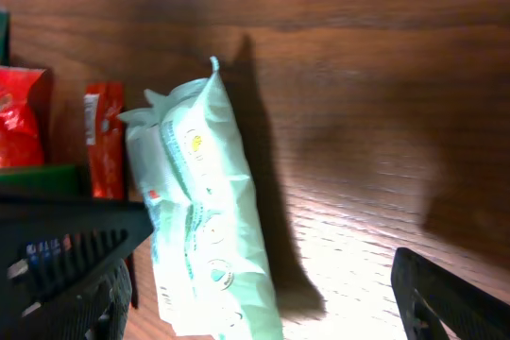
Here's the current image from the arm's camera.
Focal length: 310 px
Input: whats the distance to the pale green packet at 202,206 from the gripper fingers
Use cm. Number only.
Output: 5.2
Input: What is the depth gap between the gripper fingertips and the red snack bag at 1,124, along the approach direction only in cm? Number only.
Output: 14.5
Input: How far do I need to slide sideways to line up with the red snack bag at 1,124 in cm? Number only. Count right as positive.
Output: -18.7
